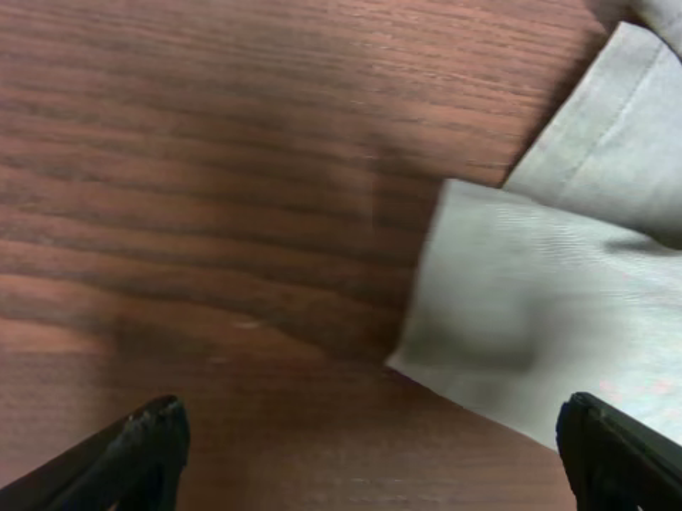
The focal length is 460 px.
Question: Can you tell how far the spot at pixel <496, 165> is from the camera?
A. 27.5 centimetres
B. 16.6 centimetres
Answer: B.

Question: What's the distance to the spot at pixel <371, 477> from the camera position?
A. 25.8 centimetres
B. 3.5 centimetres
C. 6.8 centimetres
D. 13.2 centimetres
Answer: D.

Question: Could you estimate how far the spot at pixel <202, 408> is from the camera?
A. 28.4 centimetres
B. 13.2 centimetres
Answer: B.

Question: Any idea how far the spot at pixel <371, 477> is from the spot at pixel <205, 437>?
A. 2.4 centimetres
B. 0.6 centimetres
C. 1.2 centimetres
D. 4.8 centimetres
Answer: D.

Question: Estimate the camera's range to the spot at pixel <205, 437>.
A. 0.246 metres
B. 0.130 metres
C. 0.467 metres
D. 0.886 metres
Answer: B.

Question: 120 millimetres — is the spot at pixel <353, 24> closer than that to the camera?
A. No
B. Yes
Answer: A.

